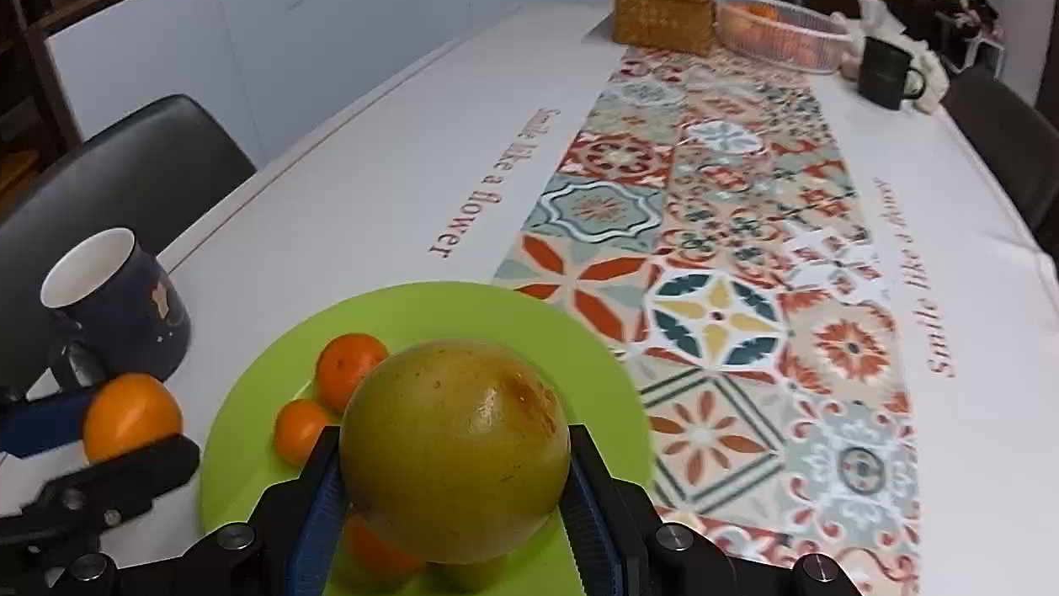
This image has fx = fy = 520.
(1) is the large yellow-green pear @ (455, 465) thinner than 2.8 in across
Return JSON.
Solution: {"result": true}
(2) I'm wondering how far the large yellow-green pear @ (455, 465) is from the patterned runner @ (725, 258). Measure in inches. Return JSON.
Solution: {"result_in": 12.5}
